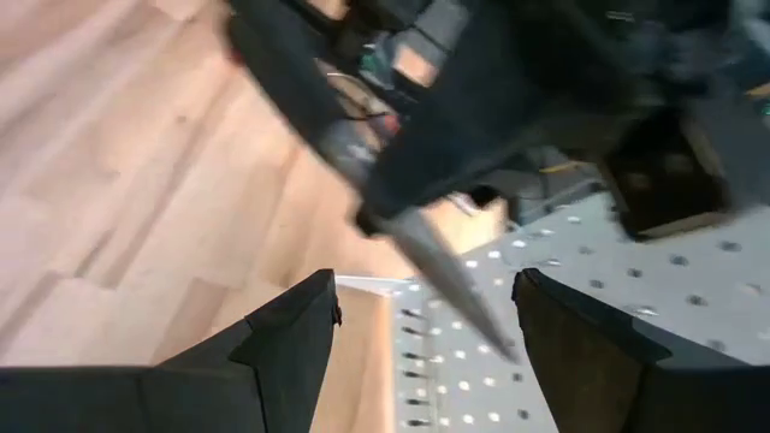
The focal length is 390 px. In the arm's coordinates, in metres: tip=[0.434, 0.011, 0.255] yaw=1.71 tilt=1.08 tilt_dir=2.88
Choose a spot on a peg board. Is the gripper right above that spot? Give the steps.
Peg board: pixel (688, 280)
Spot straight below the gripper: (195, 402)
Offset right in the image ≈ 0.196 m
Offset up in the image ≈ 0.049 m
Image right, in the arm's axes = (cos(yaw), sin(yaw)) = (cos(1.71), sin(1.71)) = (-0.139, 0.990)
Image up, in the arm's axes = (-sin(yaw), cos(yaw)) = (-0.990, -0.139)
Move = offset right × image right + offset up × image up = 0.196 × (-0.139, 0.990) + 0.049 × (-0.990, -0.139) = (-0.076, 0.187) m
Target = tip + move = (0.434, 0.011) + (-0.076, 0.187) = (0.358, 0.198) m
Distance to move = √((-0.076)² + 0.187²) = 0.202 m
Lined up (within 0.02 m)? 0.202 ≥ 0.02, so no
